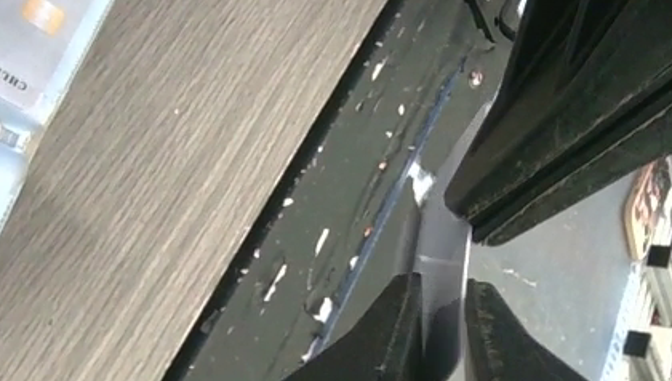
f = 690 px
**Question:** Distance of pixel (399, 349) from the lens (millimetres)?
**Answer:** The depth is 99 millimetres.

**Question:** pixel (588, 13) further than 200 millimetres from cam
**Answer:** no

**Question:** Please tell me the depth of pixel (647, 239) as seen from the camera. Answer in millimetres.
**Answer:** Approximately 728 millimetres.

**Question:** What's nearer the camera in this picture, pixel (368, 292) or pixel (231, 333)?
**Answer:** Pixel (231, 333), by the look of it.

